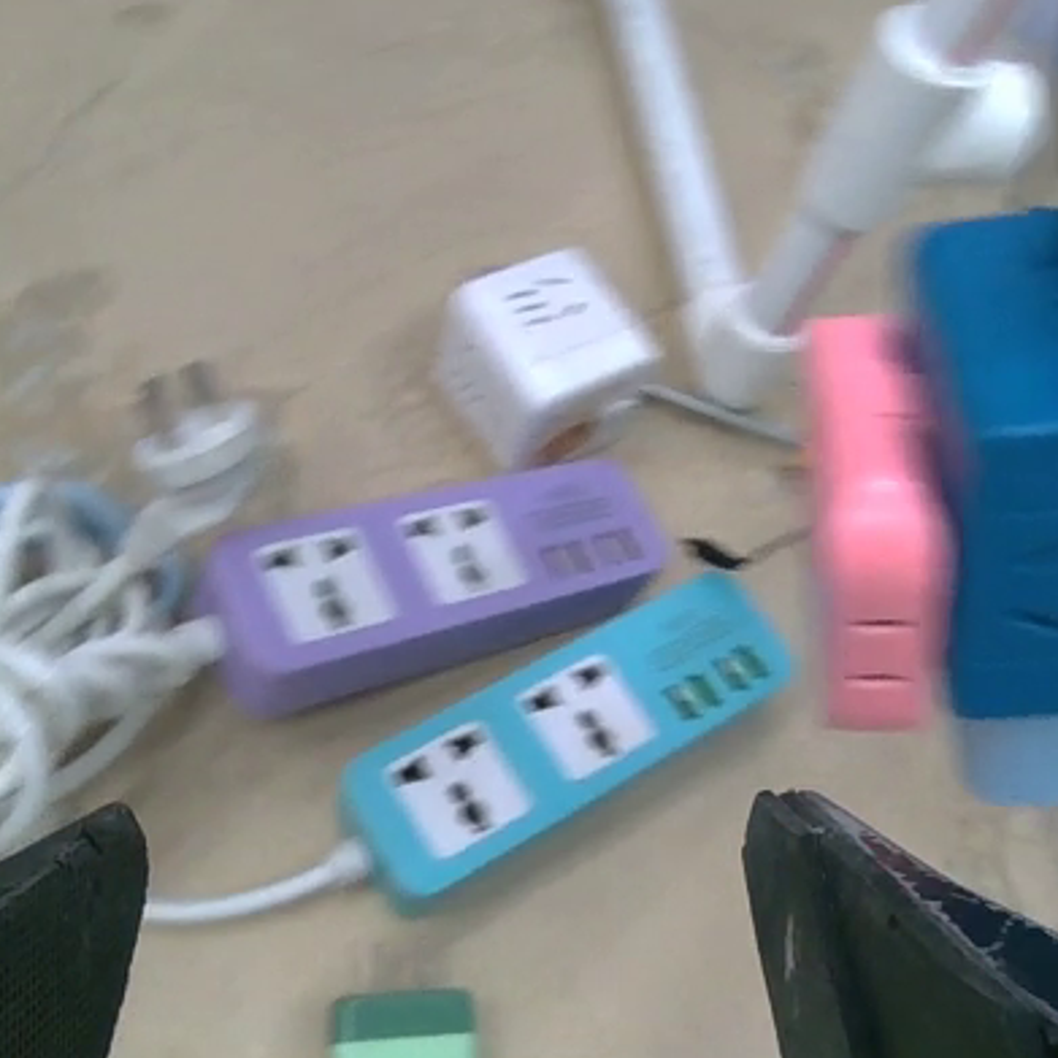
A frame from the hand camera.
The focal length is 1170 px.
If the photo is cropped starting at the lower edge, would the cyan power strip at x=472, y=786 be removed before the purple power strip at x=361, y=596?
yes
In which direction, leftward or rightward from the camera, would a sideways sweep of the pink plug at x=878, y=523 bring it into contact with the cyan power strip at x=472, y=786?
leftward
Assuming the pink plug at x=878, y=523 and the purple power strip at x=361, y=596 were identical in real size, which would cover fewer pixels, the purple power strip at x=361, y=596 or the pink plug at x=878, y=523?
the purple power strip
To drag the purple power strip at x=361, y=596 away from the pink plug at x=878, y=523, should I pull it leftward in the picture?
yes
If the hand sits mid-frame, which side of it, left or right, has less room to spare because of the purple power strip at x=361, y=596?
left
Which of the cyan power strip at x=472, y=786 or the pink plug at x=878, y=523 has the larger y coordinate if y increases downward in the image?
the cyan power strip
